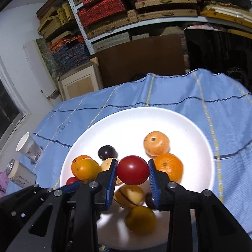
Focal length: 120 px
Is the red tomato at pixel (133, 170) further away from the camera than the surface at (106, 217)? no
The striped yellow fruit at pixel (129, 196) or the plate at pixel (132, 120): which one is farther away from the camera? plate
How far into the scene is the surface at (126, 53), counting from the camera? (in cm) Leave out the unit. 99.3
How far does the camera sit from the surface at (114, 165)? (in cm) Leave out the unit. 11.1
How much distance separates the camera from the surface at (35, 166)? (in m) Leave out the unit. 0.294
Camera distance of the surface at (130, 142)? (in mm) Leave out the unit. 235
